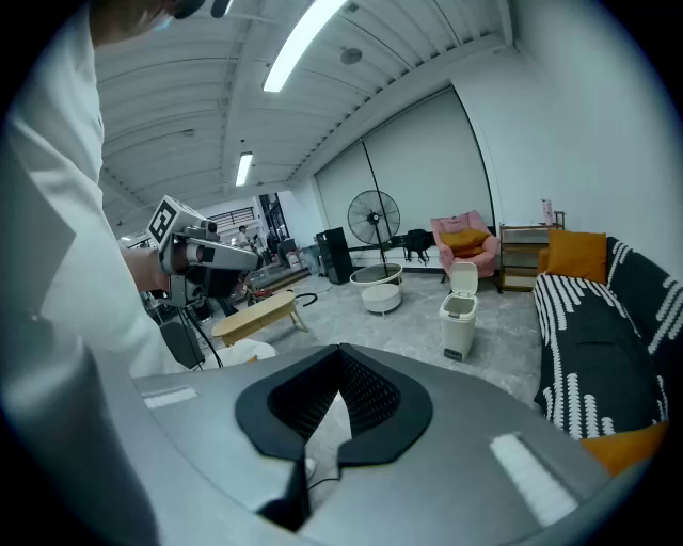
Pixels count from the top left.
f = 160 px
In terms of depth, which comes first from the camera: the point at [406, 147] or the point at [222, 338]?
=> The point at [222, 338]
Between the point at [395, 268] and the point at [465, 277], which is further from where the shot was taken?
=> The point at [395, 268]
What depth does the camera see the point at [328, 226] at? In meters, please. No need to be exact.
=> 4.3 meters
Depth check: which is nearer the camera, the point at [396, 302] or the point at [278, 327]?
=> The point at [396, 302]
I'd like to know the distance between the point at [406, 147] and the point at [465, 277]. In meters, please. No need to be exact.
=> 2.3 meters
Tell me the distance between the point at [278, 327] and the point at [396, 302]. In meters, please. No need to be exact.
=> 1.6 meters
